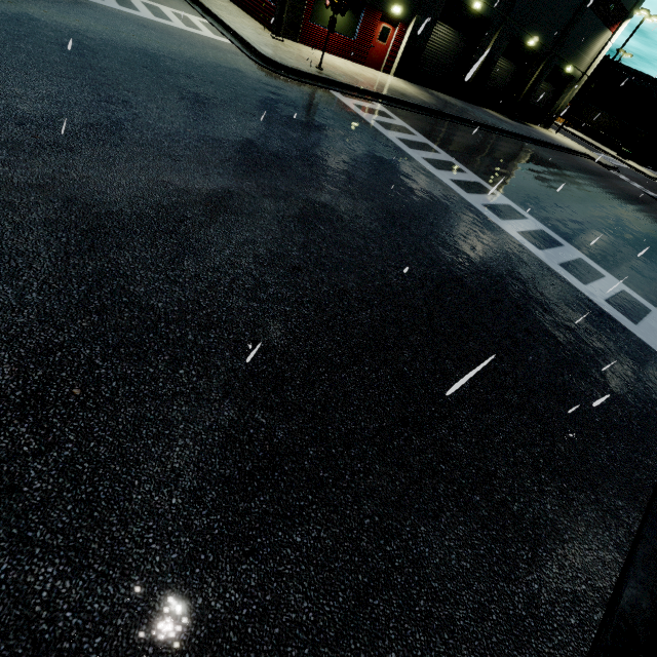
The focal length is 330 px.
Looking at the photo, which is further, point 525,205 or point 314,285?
point 525,205

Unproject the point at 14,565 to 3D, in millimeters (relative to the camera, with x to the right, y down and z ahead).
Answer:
(-1858, 1402, 1946)

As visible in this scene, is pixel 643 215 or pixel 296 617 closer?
pixel 296 617

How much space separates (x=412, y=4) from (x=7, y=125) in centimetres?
2223

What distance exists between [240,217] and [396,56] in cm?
2167

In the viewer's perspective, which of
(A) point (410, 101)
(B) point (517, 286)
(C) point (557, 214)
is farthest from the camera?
(A) point (410, 101)

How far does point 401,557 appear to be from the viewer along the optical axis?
2693mm

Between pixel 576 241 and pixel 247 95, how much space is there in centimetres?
1116

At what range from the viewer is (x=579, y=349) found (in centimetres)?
606

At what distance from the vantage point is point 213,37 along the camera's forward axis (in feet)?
40.2

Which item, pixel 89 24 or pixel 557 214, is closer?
pixel 89 24

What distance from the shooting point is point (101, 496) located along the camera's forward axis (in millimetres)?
2293

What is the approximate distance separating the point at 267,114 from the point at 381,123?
556cm

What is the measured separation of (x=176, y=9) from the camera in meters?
13.2

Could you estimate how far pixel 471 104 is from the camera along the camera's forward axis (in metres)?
25.8

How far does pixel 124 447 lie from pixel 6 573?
2.82ft

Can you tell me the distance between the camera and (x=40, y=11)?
7.98m

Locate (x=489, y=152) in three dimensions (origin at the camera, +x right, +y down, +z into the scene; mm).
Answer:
(7878, -8634, 16109)

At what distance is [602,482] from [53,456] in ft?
18.6

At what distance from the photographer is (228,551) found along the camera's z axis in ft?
7.65

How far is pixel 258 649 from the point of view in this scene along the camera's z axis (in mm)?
2062

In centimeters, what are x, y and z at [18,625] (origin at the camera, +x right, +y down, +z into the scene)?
(-170, 163, 181)

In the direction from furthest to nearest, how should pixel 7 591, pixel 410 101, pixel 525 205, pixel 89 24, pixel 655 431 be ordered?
pixel 410 101, pixel 525 205, pixel 89 24, pixel 655 431, pixel 7 591
